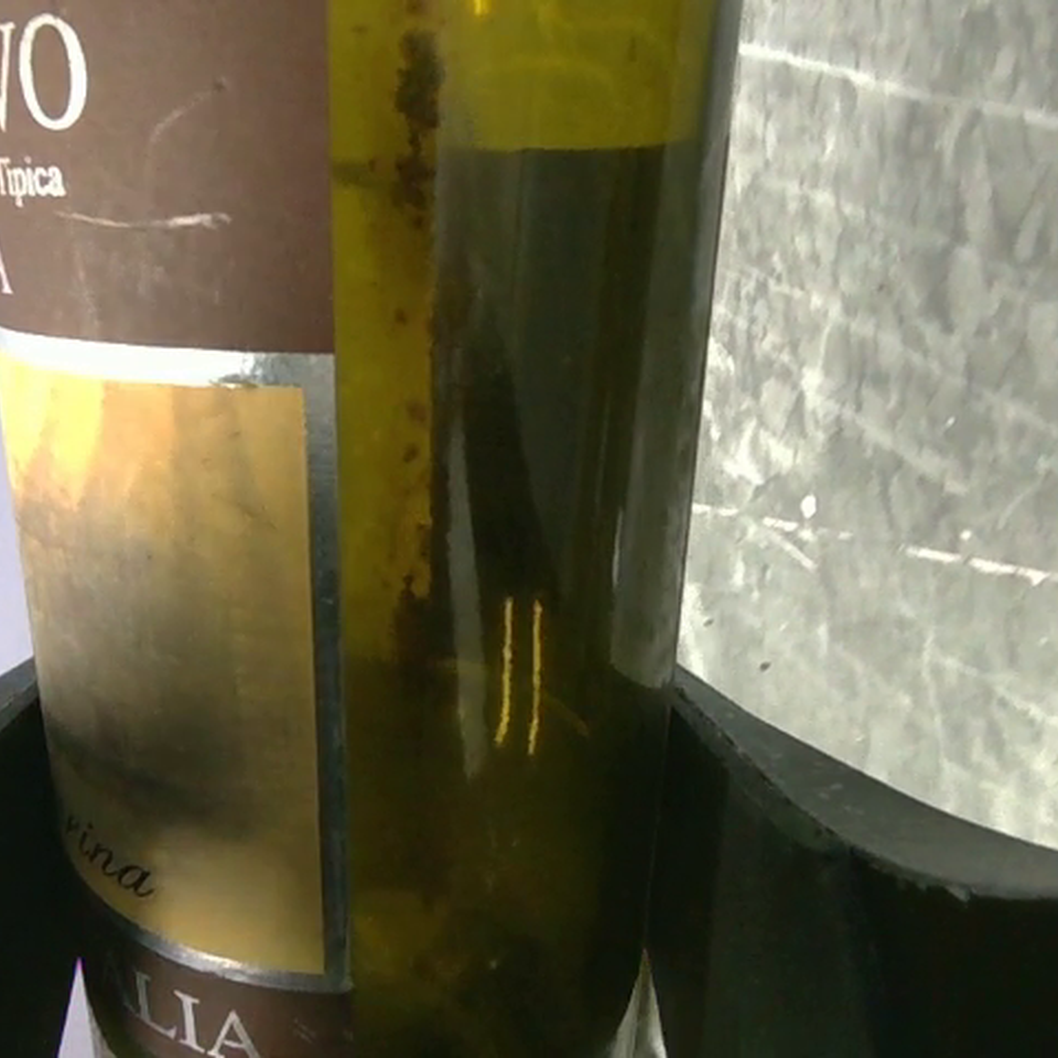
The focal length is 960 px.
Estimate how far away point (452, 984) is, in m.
0.091
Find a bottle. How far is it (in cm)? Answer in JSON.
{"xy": [347, 214], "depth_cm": 6.6}
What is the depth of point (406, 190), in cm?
6.6
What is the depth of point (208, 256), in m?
0.067
